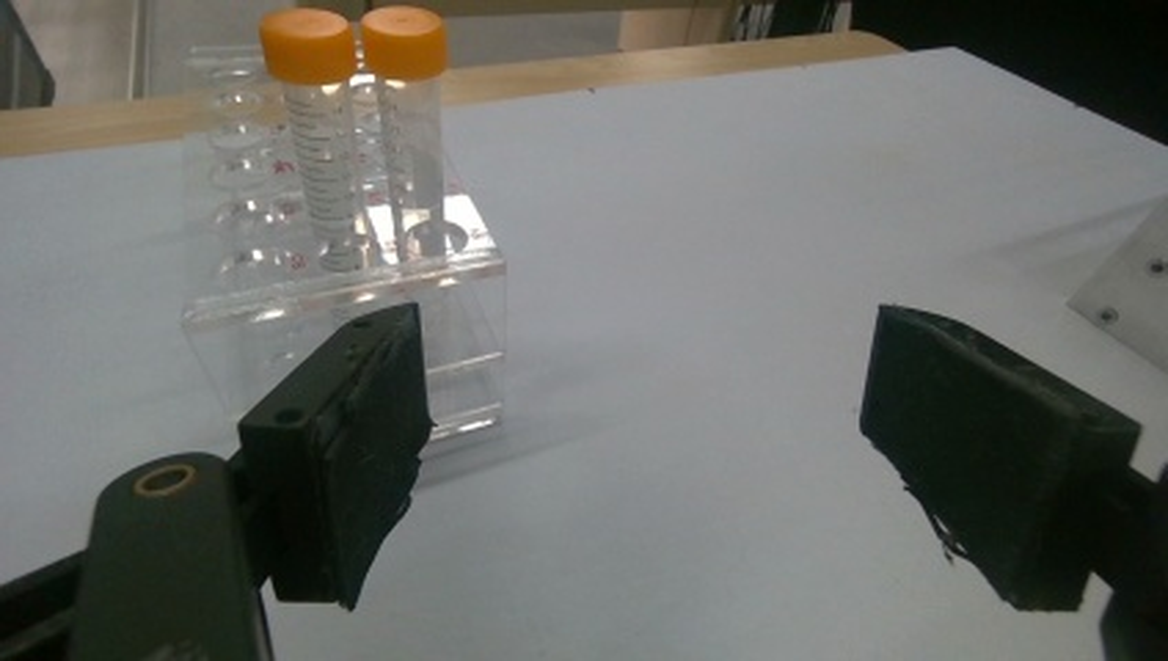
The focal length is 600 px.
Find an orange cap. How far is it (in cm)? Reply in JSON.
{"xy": [307, 34], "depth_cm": 13.6}
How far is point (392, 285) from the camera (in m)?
0.154
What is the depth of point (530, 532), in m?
0.185
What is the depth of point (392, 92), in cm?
15.2
